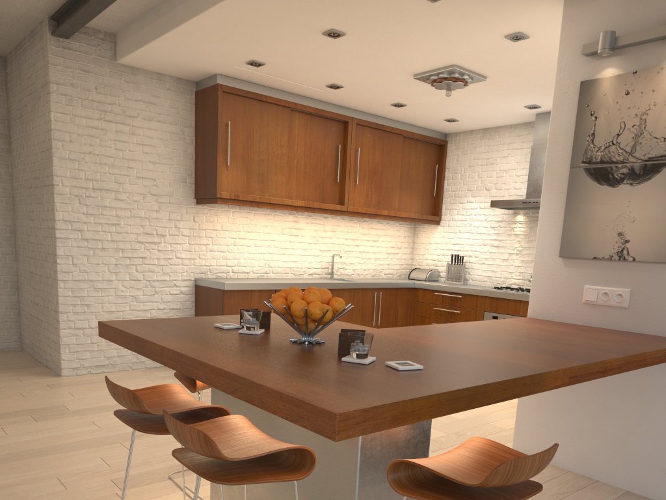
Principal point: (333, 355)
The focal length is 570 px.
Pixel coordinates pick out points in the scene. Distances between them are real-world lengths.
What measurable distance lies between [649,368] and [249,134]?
4.15 meters

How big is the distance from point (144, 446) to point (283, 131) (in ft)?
12.0

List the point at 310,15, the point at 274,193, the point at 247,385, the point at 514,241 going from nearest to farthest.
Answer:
the point at 247,385, the point at 310,15, the point at 274,193, the point at 514,241

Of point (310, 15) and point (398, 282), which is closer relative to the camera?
point (310, 15)

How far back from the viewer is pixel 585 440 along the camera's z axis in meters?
3.47

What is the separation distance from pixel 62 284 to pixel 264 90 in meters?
2.67

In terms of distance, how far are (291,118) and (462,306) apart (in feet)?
9.28

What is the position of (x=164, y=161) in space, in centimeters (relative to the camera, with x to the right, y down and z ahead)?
(-162, -187, 547)

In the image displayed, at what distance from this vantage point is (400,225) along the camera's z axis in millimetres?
7715

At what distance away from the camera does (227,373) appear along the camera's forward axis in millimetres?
1733

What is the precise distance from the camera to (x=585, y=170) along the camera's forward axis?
10.8 ft

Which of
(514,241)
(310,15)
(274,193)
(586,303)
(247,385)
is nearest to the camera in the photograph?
(247,385)

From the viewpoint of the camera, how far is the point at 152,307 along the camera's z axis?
5.65 meters

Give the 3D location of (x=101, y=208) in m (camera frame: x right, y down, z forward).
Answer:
(-2.11, -1.35, 5.18)

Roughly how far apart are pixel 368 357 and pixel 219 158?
4.01m

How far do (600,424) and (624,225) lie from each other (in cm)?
116

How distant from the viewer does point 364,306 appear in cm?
671

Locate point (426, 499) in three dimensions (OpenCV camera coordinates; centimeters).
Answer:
(28, 43, 169)

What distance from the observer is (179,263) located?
5756 mm

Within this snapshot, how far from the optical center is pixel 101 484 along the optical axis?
3.02 meters

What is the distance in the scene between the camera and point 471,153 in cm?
710

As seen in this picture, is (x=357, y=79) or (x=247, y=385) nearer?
(x=247, y=385)

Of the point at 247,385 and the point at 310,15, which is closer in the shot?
the point at 247,385
